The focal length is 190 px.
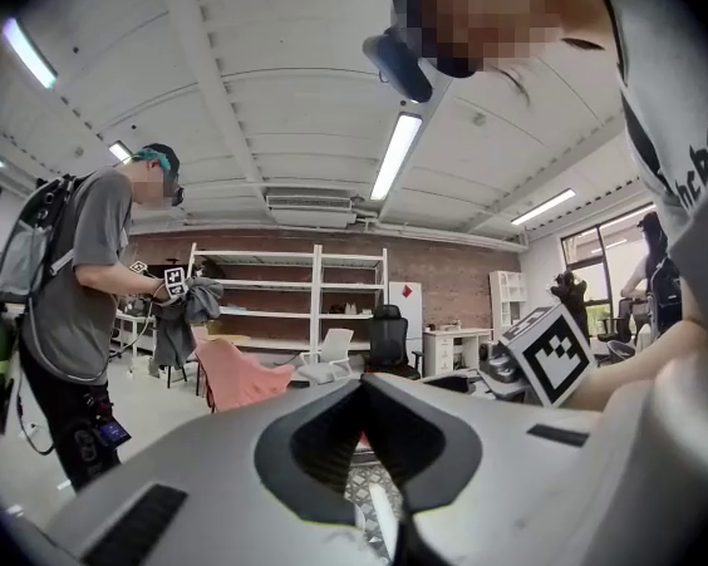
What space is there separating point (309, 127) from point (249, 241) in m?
2.25

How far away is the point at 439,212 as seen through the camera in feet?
10.33

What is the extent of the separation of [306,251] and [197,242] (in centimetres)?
219.2

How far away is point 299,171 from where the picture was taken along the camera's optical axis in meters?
2.23

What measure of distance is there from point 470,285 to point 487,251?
0.98m

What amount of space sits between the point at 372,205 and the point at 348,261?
1.05 meters

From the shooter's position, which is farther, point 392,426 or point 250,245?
point 250,245

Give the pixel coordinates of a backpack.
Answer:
(23, 251)

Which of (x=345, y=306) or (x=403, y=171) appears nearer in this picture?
(x=403, y=171)

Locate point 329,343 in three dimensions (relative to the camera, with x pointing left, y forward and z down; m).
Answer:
(0.294, 2.204, 0.729)

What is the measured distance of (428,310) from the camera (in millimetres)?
3265

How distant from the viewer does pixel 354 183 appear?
2.48 m

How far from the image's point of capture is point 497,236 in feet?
11.82

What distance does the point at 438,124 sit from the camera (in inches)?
57.39

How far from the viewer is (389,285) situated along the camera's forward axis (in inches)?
104.99

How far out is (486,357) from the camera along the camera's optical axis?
184 mm

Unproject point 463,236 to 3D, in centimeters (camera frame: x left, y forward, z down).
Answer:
(-208.7, 327.0, -89.0)

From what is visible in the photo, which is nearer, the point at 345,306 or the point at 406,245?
the point at 345,306
